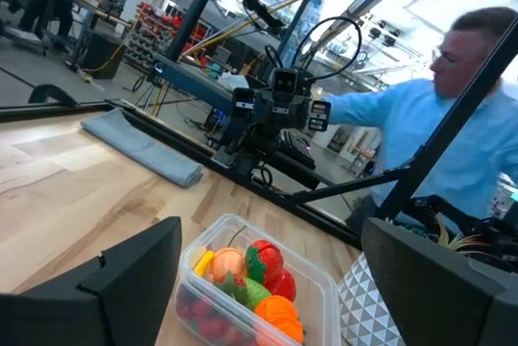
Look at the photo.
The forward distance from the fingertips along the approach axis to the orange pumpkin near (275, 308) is 14.0 centimetres.
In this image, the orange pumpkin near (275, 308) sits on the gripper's right.
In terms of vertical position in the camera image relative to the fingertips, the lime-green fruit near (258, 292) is further down.
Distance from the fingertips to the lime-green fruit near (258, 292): 23.8 centimetres.
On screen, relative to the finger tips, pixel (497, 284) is lower.
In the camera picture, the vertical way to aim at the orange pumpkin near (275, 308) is down.
